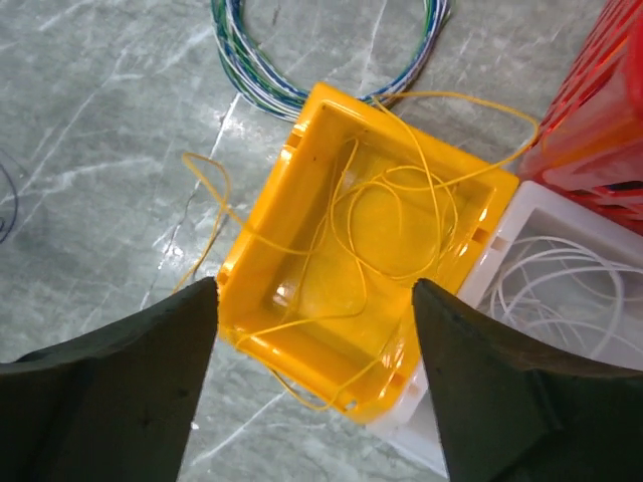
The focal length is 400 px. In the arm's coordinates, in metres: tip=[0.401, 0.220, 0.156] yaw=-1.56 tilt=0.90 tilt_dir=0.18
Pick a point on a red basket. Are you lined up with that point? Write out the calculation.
Red basket: at (586, 156)
Going straight down, the gripper lands at: (364, 265)
Gap right in the image ≈ 0.093 m
Gap up in the image ≈ 0.046 m
Image right, in the arm's axes = (cos(yaw), sin(yaw)) = (cos(-1.56), sin(-1.56)) = (0.011, -1.000)
Image up, in the arm's axes = (-sin(yaw), cos(yaw)) = (1.000, 0.011)
Move = gap right × image right + gap up × image up = 0.093 × (0.011, -1.000) + 0.046 × (1.000, 0.011) = (0.047, -0.092) m
Goal = tip + move = (0.401, 0.220) + (0.047, -0.092) = (0.448, 0.128) m
Length of the move = √(0.047² + (-0.092)²) = 0.103 m
Lined up (within 0.02 m)? 0.103 ≥ 0.02, so no
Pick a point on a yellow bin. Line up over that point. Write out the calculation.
Yellow bin: at (354, 301)
Going straight down, the gripper lands at: (364, 265)
Gap right in the image ≈ -0.007 m
Gap up in the image ≈ -0.028 m
Image right, in the arm's axes = (cos(yaw), sin(yaw)) = (cos(-1.56), sin(-1.56)) = (0.011, -1.000)
Image up, in the arm's axes = (-sin(yaw), cos(yaw)) = (1.000, 0.011)
Move = gap right × image right + gap up × image up = -0.007 × (0.011, -1.000) + (-0.028) × (1.000, 0.011) = (-0.028, 0.007) m
Goal = tip + move = (0.401, 0.220) + (-0.028, 0.007) = (0.373, 0.227) m
Length of the move = √((-0.028)² + 0.007²) = 0.029 m
Lined up before the move (within 0.02 m)? 0.029 ≥ 0.02, so no
